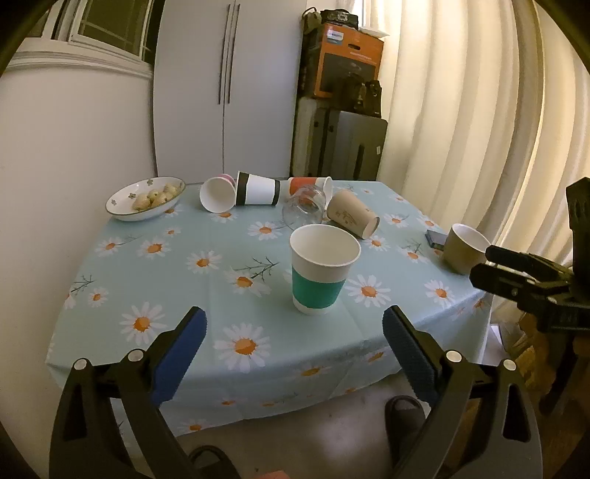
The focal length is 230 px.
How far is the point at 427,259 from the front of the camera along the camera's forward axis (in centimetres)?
38.6

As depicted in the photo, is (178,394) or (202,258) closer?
(178,394)

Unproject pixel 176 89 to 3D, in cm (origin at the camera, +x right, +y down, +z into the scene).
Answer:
(-79.6, -104.3, 108.1)

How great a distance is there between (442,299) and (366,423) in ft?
1.400

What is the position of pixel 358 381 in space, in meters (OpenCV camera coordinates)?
(0.110, 0.238, 0.344)

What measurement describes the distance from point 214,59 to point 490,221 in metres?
1.764

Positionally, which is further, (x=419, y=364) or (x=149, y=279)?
(x=149, y=279)

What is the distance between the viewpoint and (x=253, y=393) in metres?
0.240

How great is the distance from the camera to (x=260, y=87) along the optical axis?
1.260 meters

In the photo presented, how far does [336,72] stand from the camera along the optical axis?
3.529 ft

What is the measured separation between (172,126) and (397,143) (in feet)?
4.770

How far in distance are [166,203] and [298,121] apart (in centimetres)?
135.7

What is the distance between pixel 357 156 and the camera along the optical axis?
1213 millimetres

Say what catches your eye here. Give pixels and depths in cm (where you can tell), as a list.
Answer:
- black-and-white cup (257, 189): 45.4 cm
- orange cup (301, 182)
- clear glass (304, 205)
- white cup (218, 193): 43.4 cm
- teal band (318, 290)
- daisy tablecloth table (177, 279): 28.9 cm

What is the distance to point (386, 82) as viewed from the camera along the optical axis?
1065 millimetres

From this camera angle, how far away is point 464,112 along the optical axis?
664mm

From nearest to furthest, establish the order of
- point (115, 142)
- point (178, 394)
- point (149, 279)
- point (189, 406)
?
1. point (178, 394)
2. point (189, 406)
3. point (149, 279)
4. point (115, 142)

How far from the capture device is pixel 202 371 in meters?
0.192
